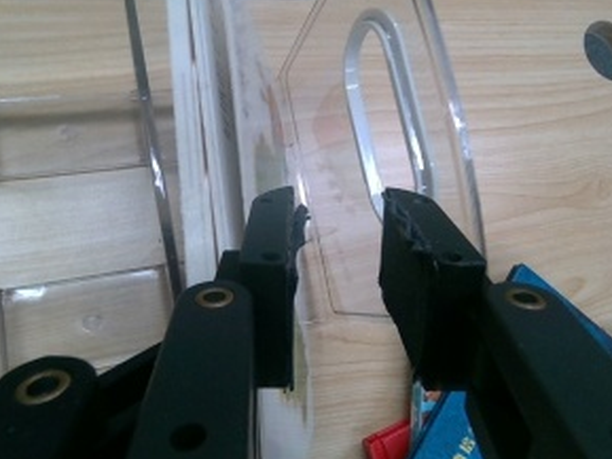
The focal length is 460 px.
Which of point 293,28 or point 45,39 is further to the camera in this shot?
point 293,28

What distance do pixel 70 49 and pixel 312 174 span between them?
5.89 inches

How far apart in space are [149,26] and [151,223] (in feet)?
0.373

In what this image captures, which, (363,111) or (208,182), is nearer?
(208,182)

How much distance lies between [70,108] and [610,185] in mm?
360

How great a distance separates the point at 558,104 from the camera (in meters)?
0.333

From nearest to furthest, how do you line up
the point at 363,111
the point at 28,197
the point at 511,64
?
the point at 363,111
the point at 28,197
the point at 511,64

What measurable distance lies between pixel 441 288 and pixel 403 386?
20.6 centimetres

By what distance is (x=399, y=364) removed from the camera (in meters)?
0.268

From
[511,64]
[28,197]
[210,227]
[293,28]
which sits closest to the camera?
[210,227]

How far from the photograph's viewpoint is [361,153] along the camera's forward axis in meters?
0.177

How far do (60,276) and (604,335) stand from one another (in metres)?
0.308

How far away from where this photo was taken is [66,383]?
0.056 m

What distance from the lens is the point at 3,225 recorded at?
0.222 meters

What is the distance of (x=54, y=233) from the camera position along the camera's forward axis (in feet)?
0.747

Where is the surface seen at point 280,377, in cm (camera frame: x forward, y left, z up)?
(8.3, 0.5, -2.7)

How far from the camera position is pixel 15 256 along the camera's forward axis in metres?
0.221

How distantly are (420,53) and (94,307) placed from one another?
192 mm

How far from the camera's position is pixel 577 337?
63 mm

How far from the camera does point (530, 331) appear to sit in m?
0.065

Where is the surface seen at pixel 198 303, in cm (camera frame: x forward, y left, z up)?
(7.0, 1.7, -1.1)

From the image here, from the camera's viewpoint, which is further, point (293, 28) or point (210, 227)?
point (293, 28)

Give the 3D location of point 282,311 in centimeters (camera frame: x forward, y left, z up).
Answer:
(7.9, 0.4, -1.4)
